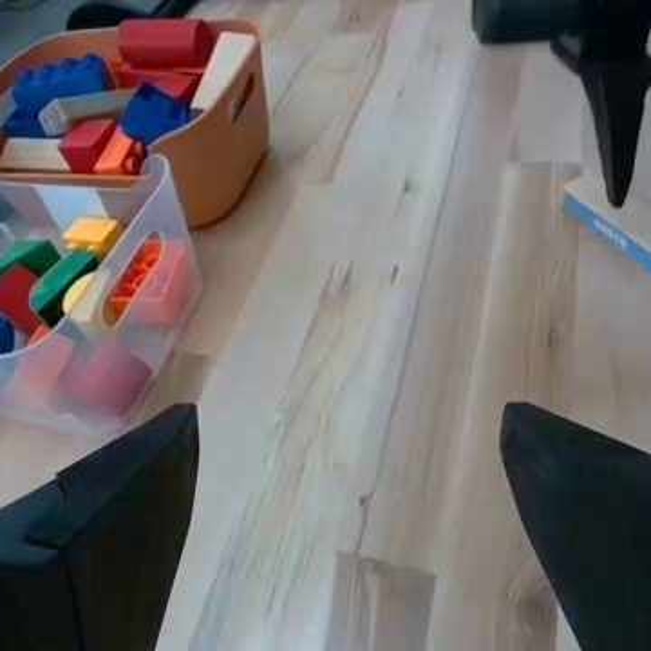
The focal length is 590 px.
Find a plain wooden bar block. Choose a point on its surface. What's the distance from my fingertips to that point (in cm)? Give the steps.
Where the fingertips would meet: pixel (349, 432), depth ≈ 11.0 cm
Plain wooden bar block: pixel (633, 234), depth ≈ 29.9 cm
Ahead = object depth - fingertip depth = 29.9 - 11.0 = 18.9 cm
Right of the fingertips ≈ 16.4 cm
Down from the fingertips ≈ -6.8 cm
Distance = √(ahead² + right² + down²) = √(18.9² + 16.4² + (-6.8)²) = 25.9 cm
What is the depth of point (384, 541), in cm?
24.0
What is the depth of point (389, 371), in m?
0.291
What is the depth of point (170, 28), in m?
0.408
